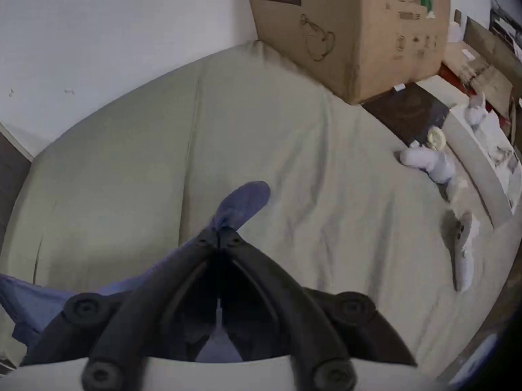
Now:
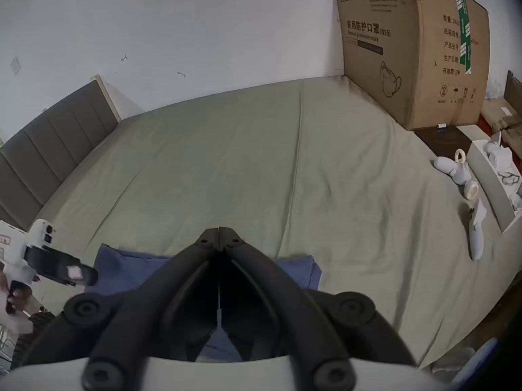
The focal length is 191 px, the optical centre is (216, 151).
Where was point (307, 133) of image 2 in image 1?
[203, 145]
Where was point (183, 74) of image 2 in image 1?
[72, 90]
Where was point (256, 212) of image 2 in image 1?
hidden
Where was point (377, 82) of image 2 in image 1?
[299, 42]
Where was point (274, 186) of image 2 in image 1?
[159, 251]
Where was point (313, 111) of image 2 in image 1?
[214, 104]
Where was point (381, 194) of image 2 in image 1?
[317, 241]
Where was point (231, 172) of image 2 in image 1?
[113, 231]
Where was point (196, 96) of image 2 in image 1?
[93, 110]
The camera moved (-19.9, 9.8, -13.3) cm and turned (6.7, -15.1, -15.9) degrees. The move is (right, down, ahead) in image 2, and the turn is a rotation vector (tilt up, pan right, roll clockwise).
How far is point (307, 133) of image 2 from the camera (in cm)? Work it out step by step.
Same point in image 1: (203, 145)
Lens distortion: too large to triangulate
Depth by eye ≈ 53.5 cm
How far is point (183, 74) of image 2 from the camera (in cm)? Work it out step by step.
Same point in image 1: (72, 90)
Lens distortion: too large to triangulate
Depth by eye ≈ 104.7 cm
